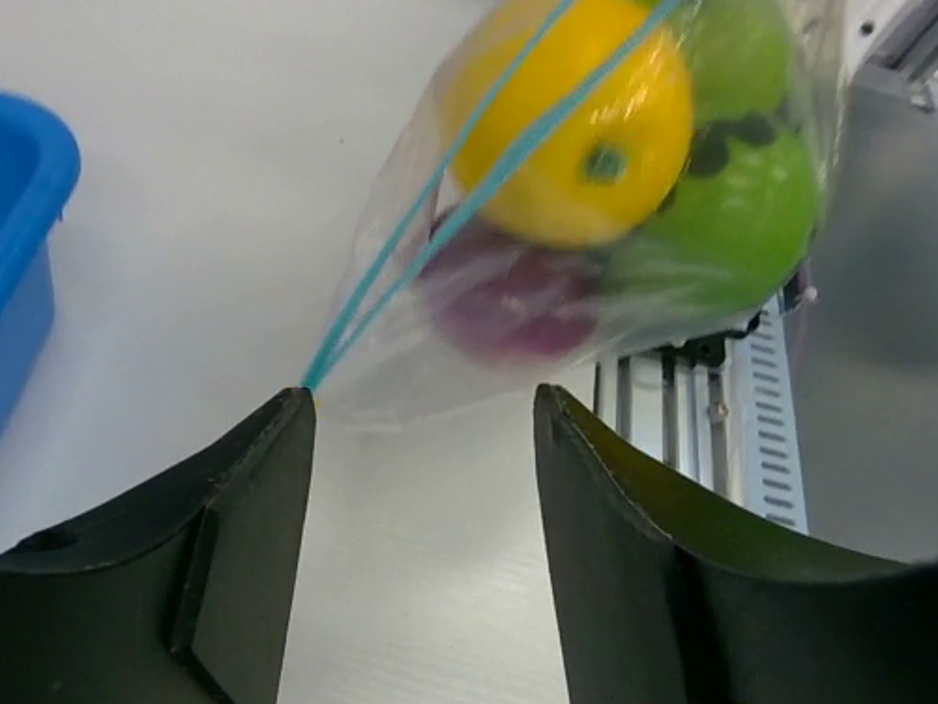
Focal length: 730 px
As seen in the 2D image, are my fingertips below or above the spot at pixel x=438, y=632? Above.
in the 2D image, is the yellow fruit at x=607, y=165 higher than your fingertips Yes.
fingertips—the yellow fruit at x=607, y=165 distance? 4.1 in.
